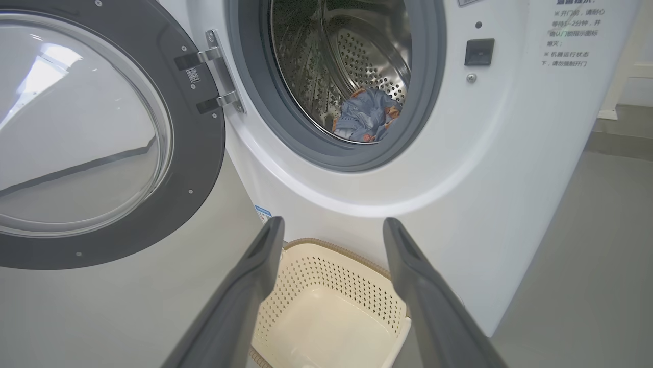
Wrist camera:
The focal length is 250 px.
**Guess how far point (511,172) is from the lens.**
246 mm

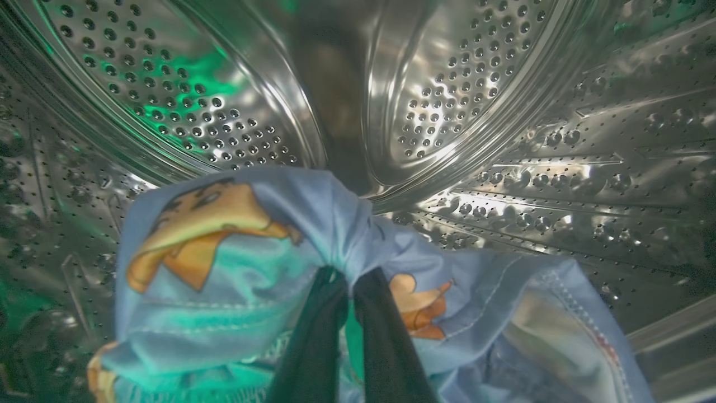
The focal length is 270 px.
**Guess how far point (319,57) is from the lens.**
236 mm

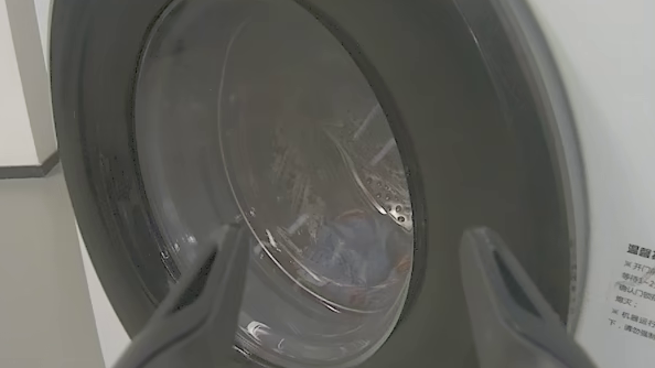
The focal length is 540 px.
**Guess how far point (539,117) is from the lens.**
218 mm

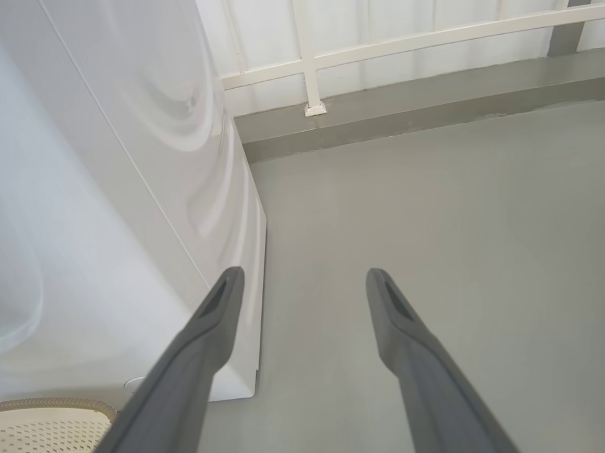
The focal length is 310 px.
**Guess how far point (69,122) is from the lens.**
187 mm

